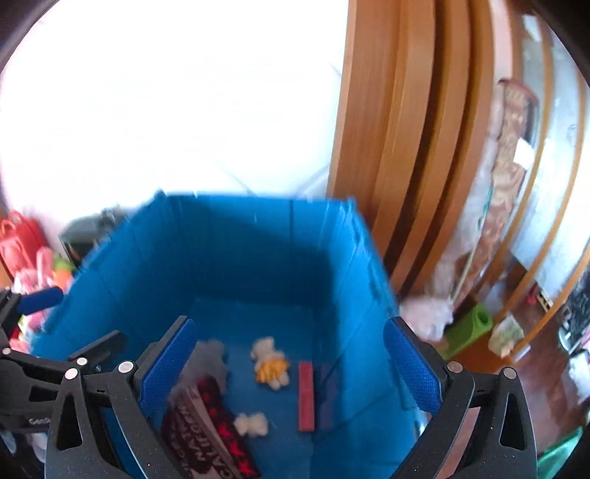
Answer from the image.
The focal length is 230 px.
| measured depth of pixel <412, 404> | 0.130 m |
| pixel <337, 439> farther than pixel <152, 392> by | 0.163 m |
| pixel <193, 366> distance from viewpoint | 0.359 m |
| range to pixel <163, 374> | 0.071 m |
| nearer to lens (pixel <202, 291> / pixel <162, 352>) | Pixel <162, 352> |
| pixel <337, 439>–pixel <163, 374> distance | 0.279 m |
